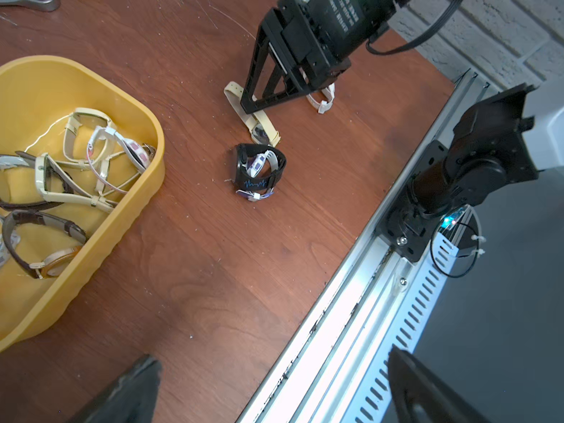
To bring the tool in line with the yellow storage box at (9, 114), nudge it left.
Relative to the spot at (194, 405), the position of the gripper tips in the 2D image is higher.
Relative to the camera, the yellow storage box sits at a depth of 24 cm.
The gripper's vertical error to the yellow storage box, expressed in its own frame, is 7 cm up.
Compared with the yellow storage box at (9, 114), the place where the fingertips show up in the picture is lower.
